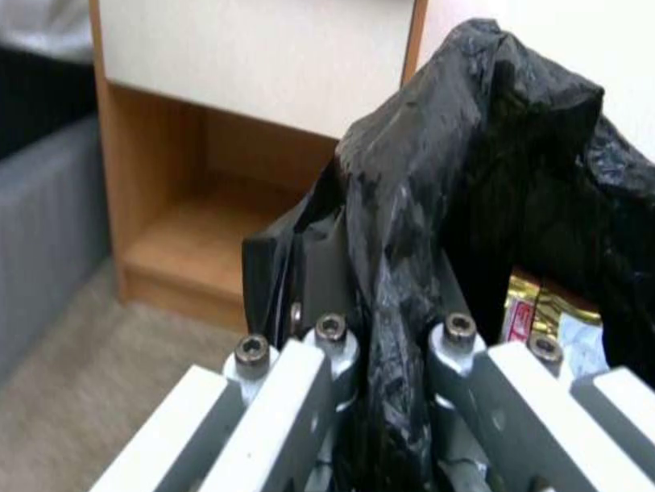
Operator: Range to point (176, 464) in cm?
Robot: approx. 6.8cm
Operator: Distance of point (94, 0) from the lens in cm?
Robot: approx. 46.5cm
Operator: how far between point (141, 101) and point (489, 43)
Report lengths in cm.
Robot: approx. 57.3cm
Operator: How much extra distance from the camera does point (32, 402) have compared with point (489, 43) in cm?
Robot: approx. 36.1cm
Operator: Distance of point (513, 50) from the lens in cm?
Robot: approx. 13.2cm
Operator: More than 28cm between the camera and point (141, 101)?
Robot: yes
